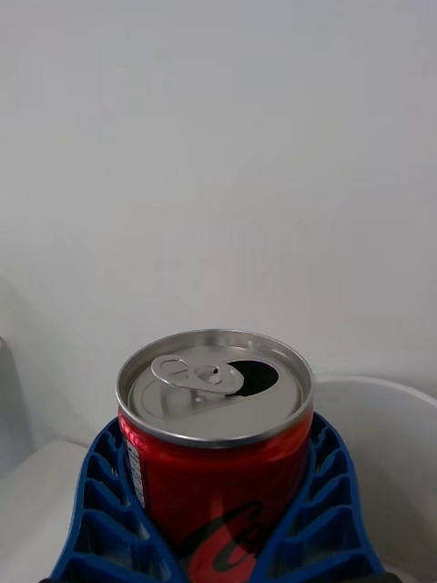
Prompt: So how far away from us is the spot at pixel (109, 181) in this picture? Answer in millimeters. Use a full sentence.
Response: The camera is separated from the spot at pixel (109, 181) by 389 millimeters.

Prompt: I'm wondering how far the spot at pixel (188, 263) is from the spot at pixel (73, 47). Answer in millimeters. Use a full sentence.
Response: The straight-line distance between the spot at pixel (73, 47) and the spot at pixel (188, 263) is 238 millimeters.

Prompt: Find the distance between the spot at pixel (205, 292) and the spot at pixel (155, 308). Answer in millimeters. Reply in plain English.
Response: Straight-line distance, the spot at pixel (205, 292) to the spot at pixel (155, 308): 86 millimeters.

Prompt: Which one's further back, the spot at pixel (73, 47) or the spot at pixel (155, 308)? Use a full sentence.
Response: Between the spot at pixel (73, 47) and the spot at pixel (155, 308), the greater distance from the camera belongs to the spot at pixel (155, 308).

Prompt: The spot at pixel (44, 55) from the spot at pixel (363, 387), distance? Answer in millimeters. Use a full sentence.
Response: Going straight from the spot at pixel (44, 55) to the spot at pixel (363, 387) covers 457 millimeters.

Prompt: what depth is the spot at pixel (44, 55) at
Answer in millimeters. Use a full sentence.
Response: The picture puts the spot at pixel (44, 55) at a depth of 367 millimeters.

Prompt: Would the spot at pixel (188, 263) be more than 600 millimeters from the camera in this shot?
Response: nope

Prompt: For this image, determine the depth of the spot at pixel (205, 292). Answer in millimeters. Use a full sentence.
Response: The spot at pixel (205, 292) lies at roughly 382 millimeters from the camera.

